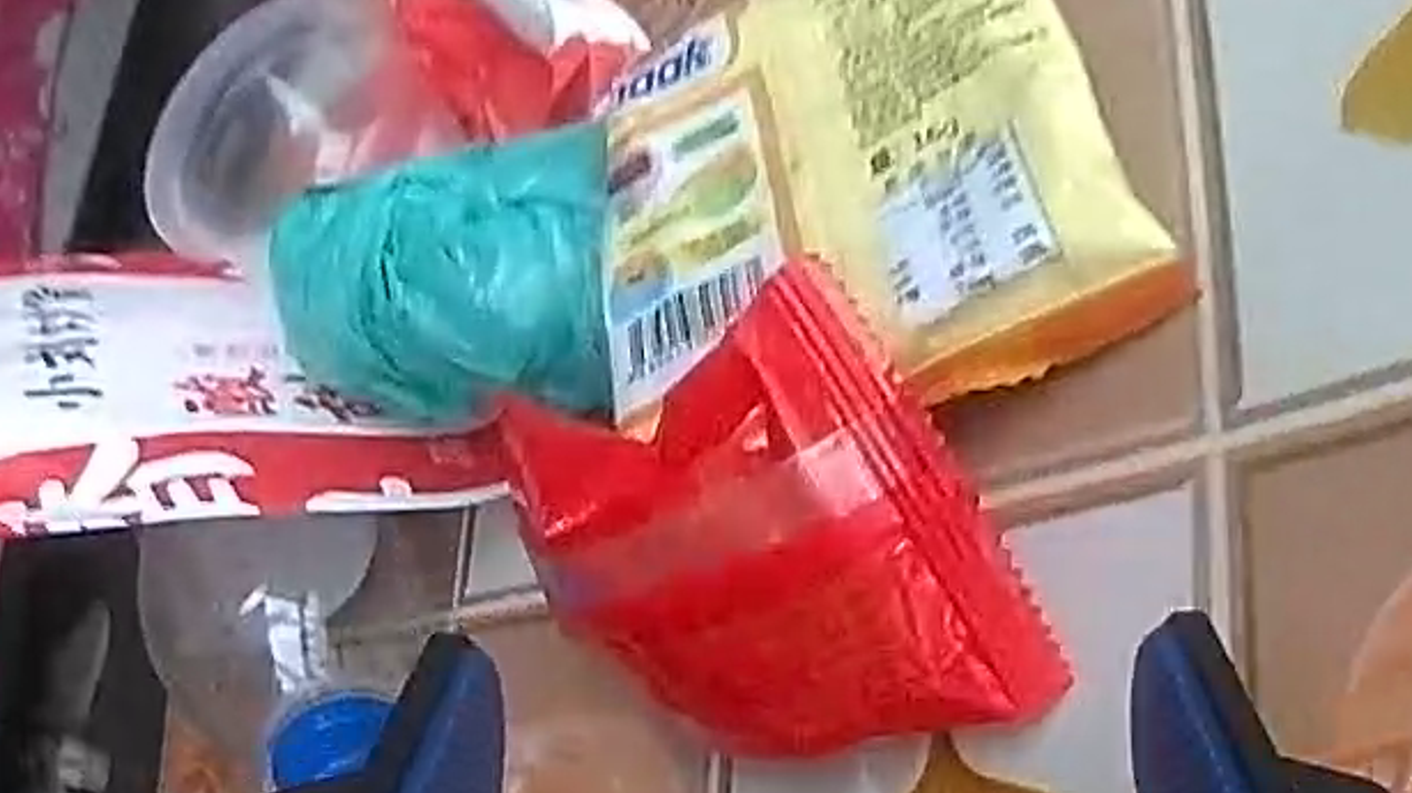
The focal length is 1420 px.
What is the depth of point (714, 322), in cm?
21.5
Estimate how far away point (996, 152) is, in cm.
20.3
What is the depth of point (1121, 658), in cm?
17.9
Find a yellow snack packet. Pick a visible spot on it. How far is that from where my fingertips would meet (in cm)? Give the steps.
Where the fingertips would meet: pixel (821, 699), depth ≈ 12.9 cm
Yellow snack packet: pixel (891, 118), depth ≈ 21.9 cm
Ahead = object depth - fingertip depth = 21.9 - 12.9 = 9.0 cm
Right of the fingertips ≈ 1.2 cm
Down from the fingertips ≈ -6.6 cm
Total distance = sqrt(ahead^2 + right^2 + down^2) = sqrt(9.0^2 + 1.2^2 + (-6.6)^2) = 11.2 cm
